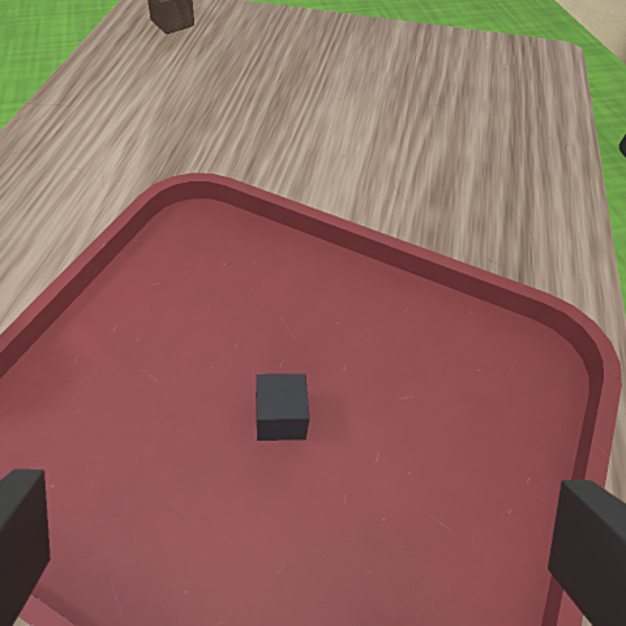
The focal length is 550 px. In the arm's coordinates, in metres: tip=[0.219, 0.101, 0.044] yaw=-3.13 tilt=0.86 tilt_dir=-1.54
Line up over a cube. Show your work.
Cube: pixel (282, 407)
Spot straight below the gripper: (282, 601)
Error right in the image ≈ 0.001 m
Error up in the image ≈ 0.056 m
Image right, in the arm's axes = (cos(yaw), sin(yaw)) = (cos(-3.13), sin(-3.13)) = (-1.000, -0.012)
Image up, in the arm's axes = (-sin(yaw), cos(yaw)) = (0.012, -1.000)
Move = error right × image right + error up × image up = 0.001 × (-1.000, -0.012) + 0.056 × (0.012, -1.000) = (0.000, -0.056) m
Goal = tip + move = (0.219, 0.101) + (0.000, -0.056) = (0.219, 0.045) m
Distance to move = √(0.000² + (-0.056)²) = 0.056 m
Lined up before the move (within 0.02 m)? 0.056 ≥ 0.02, so no
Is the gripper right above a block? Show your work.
Block: pixel (171, 14)
Spot straight below the gripper: (282, 601)
Error right in the image ≈ -0.069 m
Error up in the image ≈ 0.353 m
Image right, in the arm's axes = (cos(yaw), sin(yaw)) = (cos(-3.13), sin(-3.13)) = (-1.000, -0.012)
Image up, in the arm's axes = (-sin(yaw), cos(yaw)) = (0.012, -1.000)
Move = error right × image right + error up × image up = -0.069 × (-1.000, -0.012) + 0.353 × (0.012, -1.000) = (0.073, -0.352) m
Goal = tip + move = (0.219, 0.101) + (0.073, -0.352) = (0.292, -0.251) m
Distance to move = √(0.073² + (-0.352)²) = 0.359 m
Lined up (within 0.02 m)? 0.359 ≥ 0.02, so no
